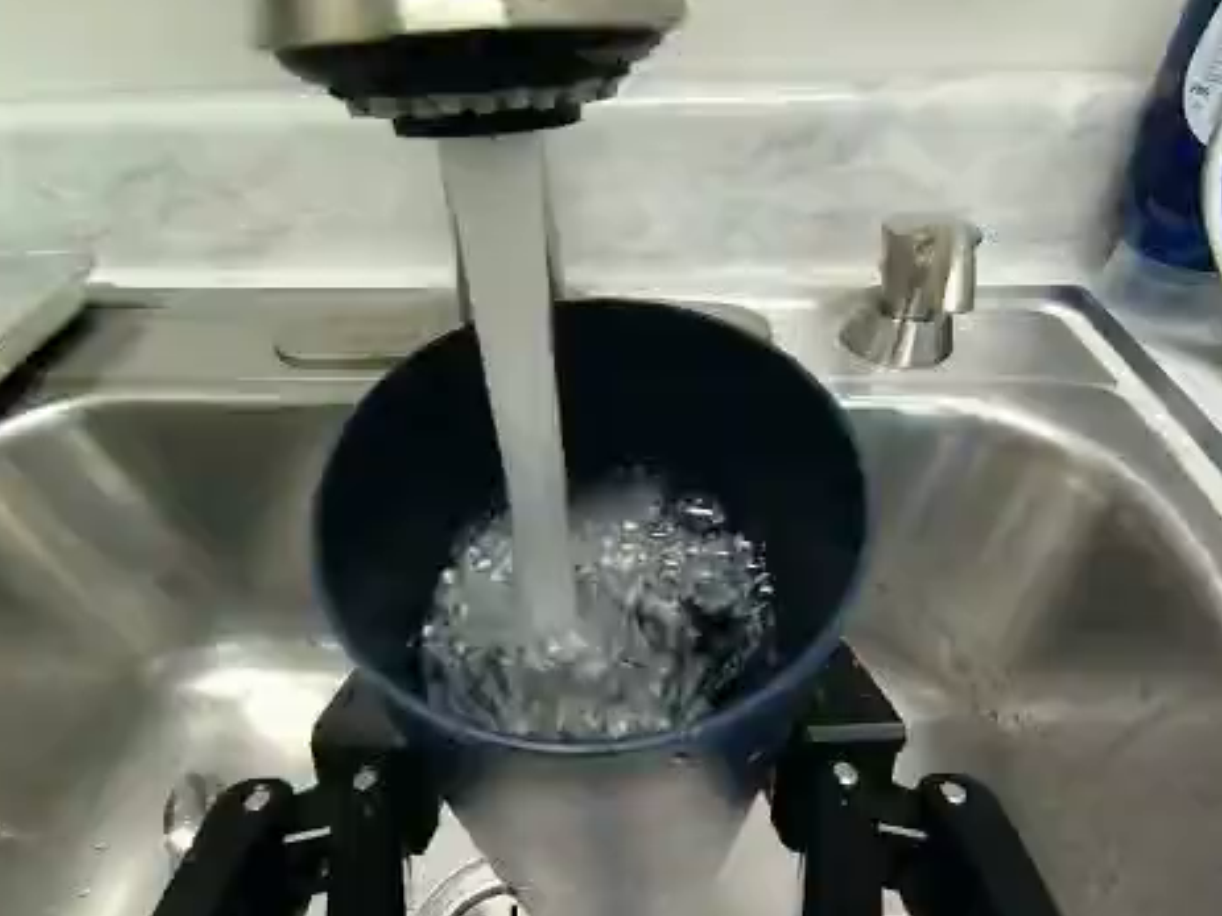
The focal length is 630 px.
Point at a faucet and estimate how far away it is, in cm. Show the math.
Position in the image: (901, 331)
Opposite edges: (883, 278), (966, 310)
Span in pixels = sqrt((966 - 883)**2 + (310 - 278)**2) = 89 px
Actual span ~ 4.0 cm
Depth = focal length * actual span / span in pixels = 630 * 4.0 / 89 = 28.3 cm
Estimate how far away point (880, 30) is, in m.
0.320
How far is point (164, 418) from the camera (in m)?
0.325
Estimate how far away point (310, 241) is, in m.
0.385
